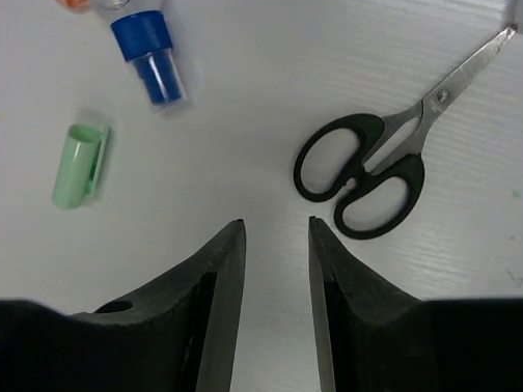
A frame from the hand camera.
Query: Horizontally speaking, is the black-handled scissors seen at (373, 130) right of the tool tip?
Result: yes
Query: Along the line the hand is pointing, how far ahead of the fingertips does the black-handled scissors seen at (373, 130) lie? In centimeters, please.
Result: 5.6 cm in the pointing direction.
